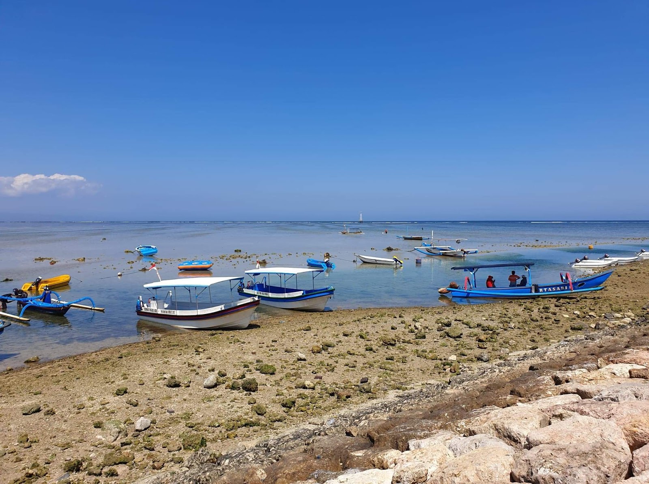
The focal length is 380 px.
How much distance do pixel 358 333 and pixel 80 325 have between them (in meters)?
18.8

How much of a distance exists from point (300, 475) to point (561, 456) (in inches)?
195

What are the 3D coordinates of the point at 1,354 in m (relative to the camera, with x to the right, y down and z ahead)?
(-16.99, 5.93, 20.16)

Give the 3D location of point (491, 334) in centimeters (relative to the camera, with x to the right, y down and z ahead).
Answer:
(865, 482, 1989)

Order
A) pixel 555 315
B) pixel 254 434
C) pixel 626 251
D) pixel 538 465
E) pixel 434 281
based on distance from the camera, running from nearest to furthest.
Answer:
pixel 538 465 → pixel 254 434 → pixel 555 315 → pixel 434 281 → pixel 626 251

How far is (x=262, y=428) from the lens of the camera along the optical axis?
1135 cm

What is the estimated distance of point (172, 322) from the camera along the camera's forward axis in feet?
80.7

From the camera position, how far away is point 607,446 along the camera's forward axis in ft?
18.6

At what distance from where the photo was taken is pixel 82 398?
13695 mm

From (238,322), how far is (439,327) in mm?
12075

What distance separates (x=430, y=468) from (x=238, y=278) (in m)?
22.0

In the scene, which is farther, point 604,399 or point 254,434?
point 254,434

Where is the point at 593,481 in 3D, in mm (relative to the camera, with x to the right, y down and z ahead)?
(3524, 3146, 5020)

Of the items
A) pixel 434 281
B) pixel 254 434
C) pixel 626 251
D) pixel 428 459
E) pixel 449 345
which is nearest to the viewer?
pixel 428 459

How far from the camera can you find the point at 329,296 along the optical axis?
28.6 meters

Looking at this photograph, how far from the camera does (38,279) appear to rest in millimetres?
34250

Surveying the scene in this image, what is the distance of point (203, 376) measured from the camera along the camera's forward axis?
15.2 meters

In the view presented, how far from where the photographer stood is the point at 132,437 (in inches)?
434

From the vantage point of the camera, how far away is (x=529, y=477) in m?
5.40

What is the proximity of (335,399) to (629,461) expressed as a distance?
8909 millimetres

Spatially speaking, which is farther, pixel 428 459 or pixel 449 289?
pixel 449 289

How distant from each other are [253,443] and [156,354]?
1019 cm

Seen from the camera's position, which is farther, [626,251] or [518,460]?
[626,251]
